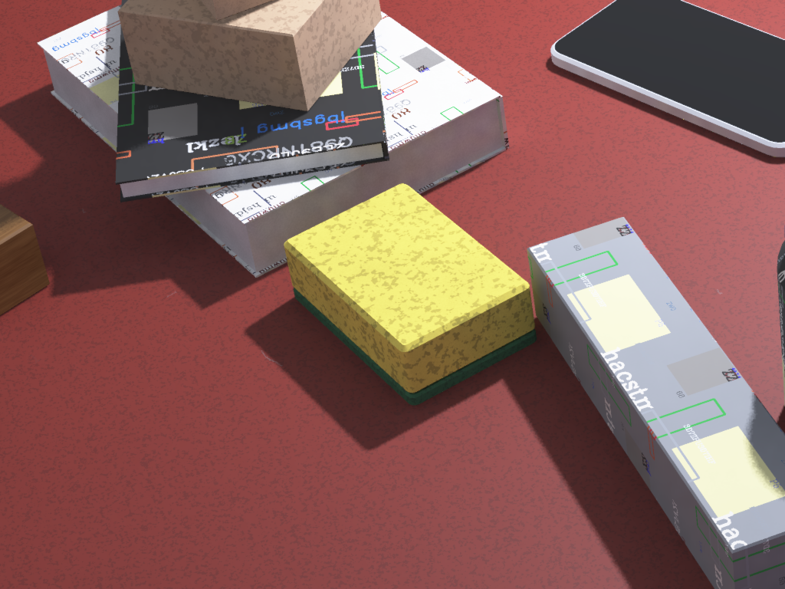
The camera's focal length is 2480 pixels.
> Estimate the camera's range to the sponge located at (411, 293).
around 1031 millimetres
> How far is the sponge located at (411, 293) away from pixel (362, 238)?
around 47 millimetres
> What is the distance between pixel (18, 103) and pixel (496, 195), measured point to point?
around 268 millimetres
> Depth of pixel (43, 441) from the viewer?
around 1041 millimetres
